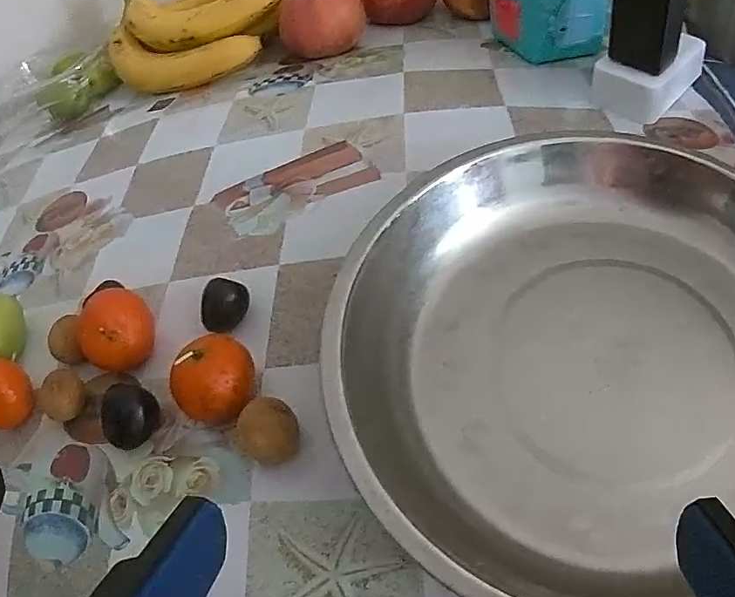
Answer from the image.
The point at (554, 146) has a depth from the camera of 0.247m.
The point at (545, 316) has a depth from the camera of 0.223m.
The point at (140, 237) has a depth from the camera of 0.314m.
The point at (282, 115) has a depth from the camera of 0.366m.
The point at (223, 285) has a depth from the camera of 0.241m.
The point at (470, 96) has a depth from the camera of 0.341m.
